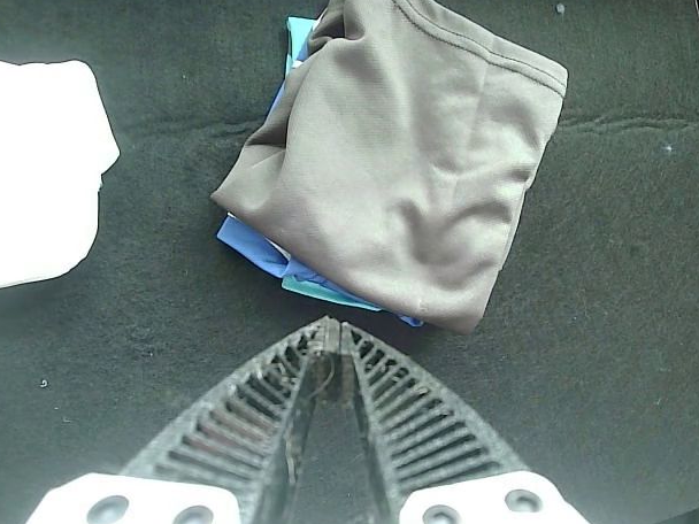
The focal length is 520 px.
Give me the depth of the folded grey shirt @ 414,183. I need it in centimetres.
About 29.7cm.
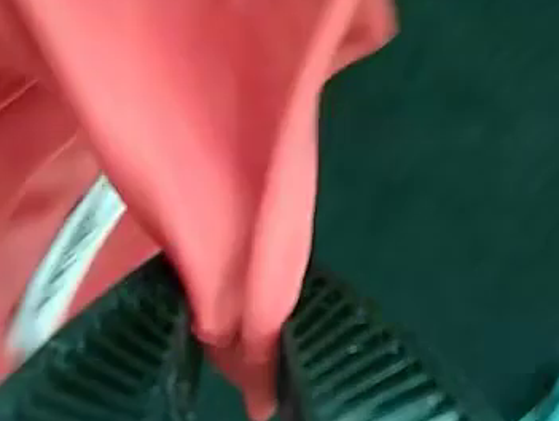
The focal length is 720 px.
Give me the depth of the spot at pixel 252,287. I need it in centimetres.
About 11.0cm.
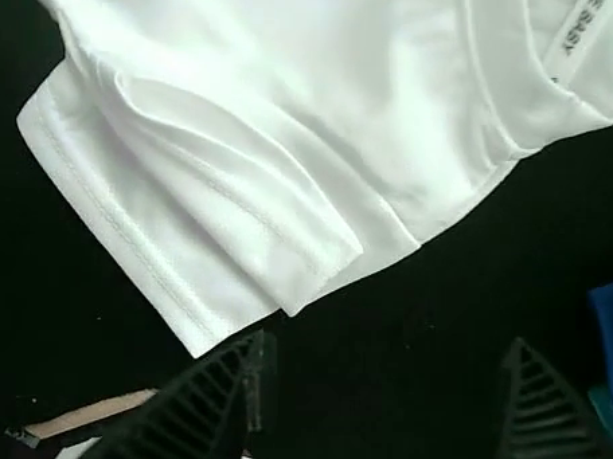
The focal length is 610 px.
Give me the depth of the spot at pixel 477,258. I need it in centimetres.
About 24.4cm.
